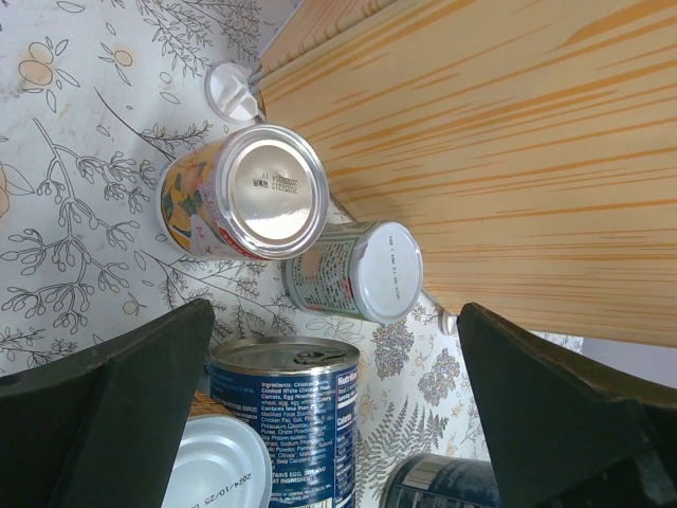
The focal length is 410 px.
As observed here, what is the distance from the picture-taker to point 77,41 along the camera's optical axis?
20.1cm

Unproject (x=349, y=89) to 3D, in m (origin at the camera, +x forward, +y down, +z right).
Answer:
(0.212, -0.088, 0.004)

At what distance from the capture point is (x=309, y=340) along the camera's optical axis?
269mm

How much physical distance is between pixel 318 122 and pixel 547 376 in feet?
0.653

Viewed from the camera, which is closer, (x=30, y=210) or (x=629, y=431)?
(x=629, y=431)

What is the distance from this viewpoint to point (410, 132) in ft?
0.723

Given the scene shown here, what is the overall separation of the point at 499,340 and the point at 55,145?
21.3 cm

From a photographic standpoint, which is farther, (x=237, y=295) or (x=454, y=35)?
(x=237, y=295)

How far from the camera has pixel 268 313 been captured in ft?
0.919

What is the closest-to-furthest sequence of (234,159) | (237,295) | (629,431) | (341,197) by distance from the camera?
1. (629,431)
2. (234,159)
3. (237,295)
4. (341,197)

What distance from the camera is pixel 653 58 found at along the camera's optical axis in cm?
14.1

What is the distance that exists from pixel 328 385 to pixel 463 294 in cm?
19.8

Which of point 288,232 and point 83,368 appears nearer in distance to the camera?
point 83,368

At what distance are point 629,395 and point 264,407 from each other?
0.162m

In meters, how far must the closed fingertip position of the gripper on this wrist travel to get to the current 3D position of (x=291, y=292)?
0.143

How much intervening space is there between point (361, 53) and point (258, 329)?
0.179 metres

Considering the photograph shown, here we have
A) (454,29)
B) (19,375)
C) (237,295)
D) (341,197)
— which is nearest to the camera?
(19,375)

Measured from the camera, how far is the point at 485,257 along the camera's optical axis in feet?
0.974

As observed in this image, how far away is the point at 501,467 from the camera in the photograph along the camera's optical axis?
0.362 feet

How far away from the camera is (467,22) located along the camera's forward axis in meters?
0.157

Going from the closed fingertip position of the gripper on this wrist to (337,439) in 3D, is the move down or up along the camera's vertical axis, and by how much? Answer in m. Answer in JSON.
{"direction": "down", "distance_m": 0.074}

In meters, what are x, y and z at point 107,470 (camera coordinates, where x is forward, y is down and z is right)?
(0.088, 0.046, -0.050)

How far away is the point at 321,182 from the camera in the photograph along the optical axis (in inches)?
8.49

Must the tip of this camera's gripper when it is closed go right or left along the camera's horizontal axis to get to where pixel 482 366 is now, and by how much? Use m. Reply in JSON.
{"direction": "right", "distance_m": 0.047}

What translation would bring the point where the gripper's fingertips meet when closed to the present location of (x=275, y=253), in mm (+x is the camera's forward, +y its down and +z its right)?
(48, -21, -28)

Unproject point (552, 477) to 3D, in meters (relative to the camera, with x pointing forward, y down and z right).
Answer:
(0.083, 0.045, 0.043)

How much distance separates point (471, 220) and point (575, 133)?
9.3 centimetres
